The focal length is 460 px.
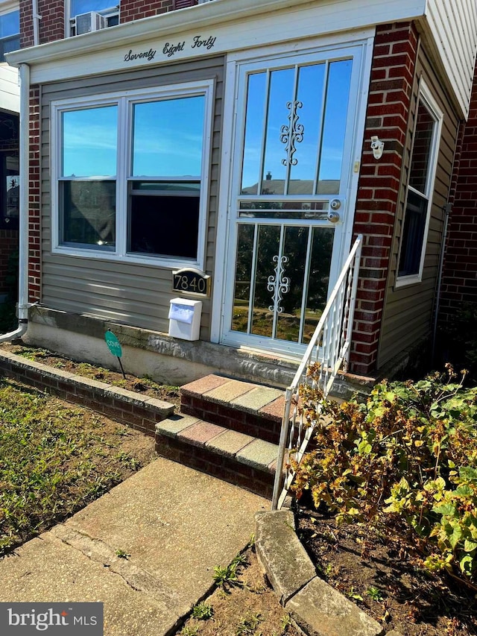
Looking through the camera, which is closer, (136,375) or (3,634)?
(3,634)

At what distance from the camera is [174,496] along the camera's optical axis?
2.98 m

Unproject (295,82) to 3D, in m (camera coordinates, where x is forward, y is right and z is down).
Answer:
(3.56, 0.45, -1.84)

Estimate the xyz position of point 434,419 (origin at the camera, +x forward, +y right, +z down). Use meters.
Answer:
(2.54, 1.09, 0.56)

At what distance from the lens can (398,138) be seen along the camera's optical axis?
322 cm

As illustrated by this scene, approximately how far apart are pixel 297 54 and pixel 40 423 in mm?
3634

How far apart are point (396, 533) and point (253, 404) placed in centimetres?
142

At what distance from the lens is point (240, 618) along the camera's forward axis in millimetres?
2062

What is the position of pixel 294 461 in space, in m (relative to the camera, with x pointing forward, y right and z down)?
(2.48, 0.30, 0.78)

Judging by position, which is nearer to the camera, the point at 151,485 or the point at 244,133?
the point at 151,485

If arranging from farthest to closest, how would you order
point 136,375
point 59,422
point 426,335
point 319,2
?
1. point 426,335
2. point 136,375
3. point 59,422
4. point 319,2

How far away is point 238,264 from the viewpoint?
4.00 metres

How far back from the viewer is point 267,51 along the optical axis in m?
3.62

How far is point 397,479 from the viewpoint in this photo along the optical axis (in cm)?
238

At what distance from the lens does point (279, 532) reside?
92.4 inches

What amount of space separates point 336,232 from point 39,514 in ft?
9.12

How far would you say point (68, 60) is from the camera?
4.86 metres

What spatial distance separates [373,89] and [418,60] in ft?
1.60

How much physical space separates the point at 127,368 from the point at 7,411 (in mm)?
1173

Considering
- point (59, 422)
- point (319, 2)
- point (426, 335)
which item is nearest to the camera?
point (319, 2)

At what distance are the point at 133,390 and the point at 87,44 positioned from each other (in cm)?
345

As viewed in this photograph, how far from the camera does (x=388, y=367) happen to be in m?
3.79

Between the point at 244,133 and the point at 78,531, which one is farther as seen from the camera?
the point at 244,133
